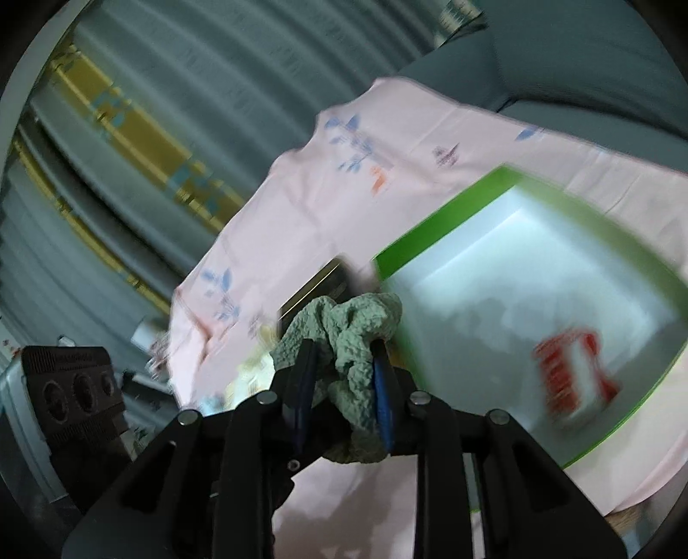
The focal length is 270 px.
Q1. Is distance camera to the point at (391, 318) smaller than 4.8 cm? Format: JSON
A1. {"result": false}

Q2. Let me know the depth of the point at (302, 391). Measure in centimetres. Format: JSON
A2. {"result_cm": 8.0}

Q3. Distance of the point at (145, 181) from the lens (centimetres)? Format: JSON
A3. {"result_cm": 89.7}

